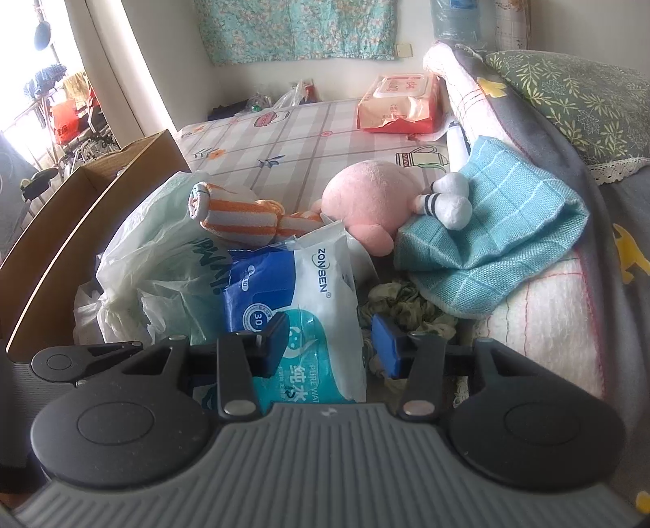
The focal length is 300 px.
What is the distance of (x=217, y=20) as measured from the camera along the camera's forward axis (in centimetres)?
140.5

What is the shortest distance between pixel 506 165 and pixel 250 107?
5.994 feet

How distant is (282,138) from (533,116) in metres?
0.39

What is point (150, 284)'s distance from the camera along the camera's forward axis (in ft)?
0.62

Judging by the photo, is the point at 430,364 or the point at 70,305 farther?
the point at 70,305

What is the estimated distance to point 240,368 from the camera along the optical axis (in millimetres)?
69

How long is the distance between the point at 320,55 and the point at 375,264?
1.77 meters

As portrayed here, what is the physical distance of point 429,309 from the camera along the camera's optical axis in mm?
198

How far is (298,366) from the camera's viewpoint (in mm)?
161

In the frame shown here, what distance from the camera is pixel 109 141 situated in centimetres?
156.2

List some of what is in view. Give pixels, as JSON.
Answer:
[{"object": "window", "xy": [60, 60]}]

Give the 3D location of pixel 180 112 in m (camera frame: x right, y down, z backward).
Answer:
(-0.869, -0.792, -1.510)

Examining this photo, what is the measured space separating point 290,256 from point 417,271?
9.8 cm

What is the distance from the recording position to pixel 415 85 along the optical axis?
40.7 cm

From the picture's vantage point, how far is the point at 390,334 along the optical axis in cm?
9.5

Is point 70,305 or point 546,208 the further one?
point 70,305

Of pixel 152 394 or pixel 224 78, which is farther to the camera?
pixel 224 78

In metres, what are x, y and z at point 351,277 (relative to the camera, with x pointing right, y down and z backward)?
(0.013, 0.017, -0.175)
